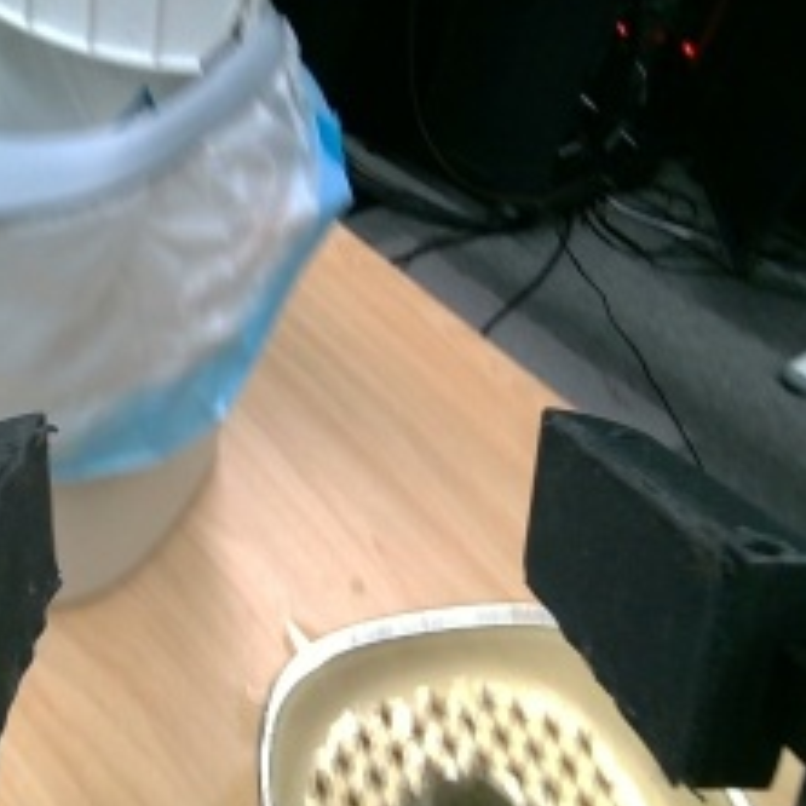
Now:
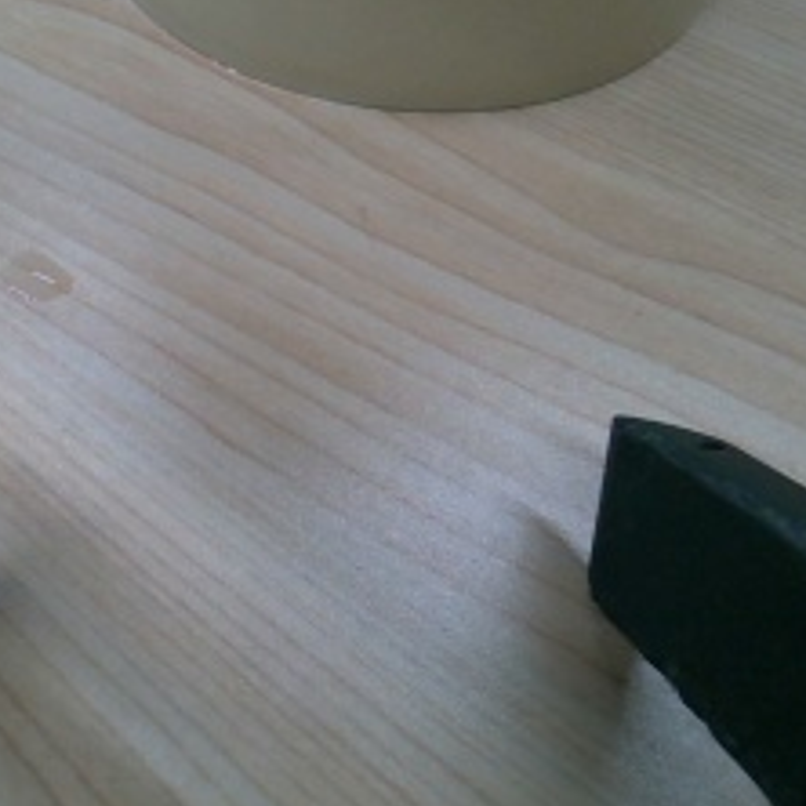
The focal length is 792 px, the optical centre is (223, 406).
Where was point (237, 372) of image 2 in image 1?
out of view
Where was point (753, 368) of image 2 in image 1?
out of view
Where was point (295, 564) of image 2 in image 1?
out of view
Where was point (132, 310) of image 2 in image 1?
out of view
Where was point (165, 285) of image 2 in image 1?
out of view
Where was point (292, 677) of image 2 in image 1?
out of view
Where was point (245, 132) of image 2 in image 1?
out of view
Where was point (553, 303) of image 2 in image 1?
out of view
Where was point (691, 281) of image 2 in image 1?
out of view
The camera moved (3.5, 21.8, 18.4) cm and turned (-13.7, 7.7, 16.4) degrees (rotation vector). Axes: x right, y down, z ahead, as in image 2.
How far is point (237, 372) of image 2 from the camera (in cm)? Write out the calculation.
Same point in image 1: out of view, so can't triangulate
Estimated depth ≈ 11.7 cm
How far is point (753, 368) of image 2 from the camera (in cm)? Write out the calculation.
Same point in image 1: out of view, so can't triangulate
Estimated depth ≈ 11.7 cm
